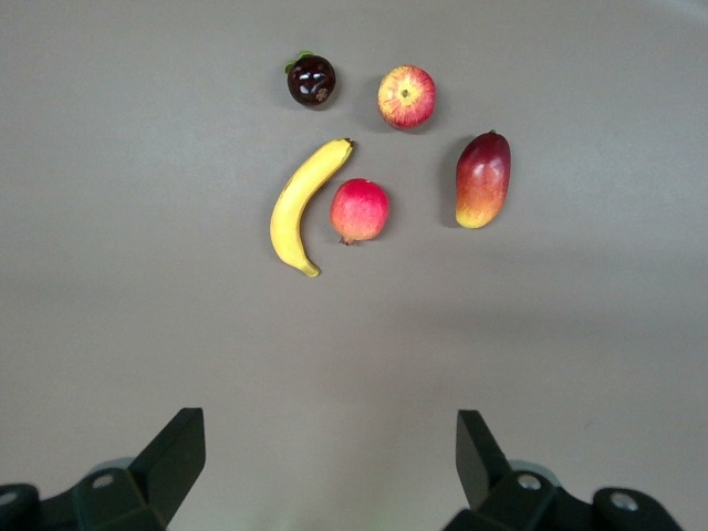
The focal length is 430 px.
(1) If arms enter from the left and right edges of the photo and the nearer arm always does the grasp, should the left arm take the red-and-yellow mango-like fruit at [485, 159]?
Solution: no
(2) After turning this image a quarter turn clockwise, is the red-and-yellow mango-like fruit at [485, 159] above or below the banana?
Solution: below
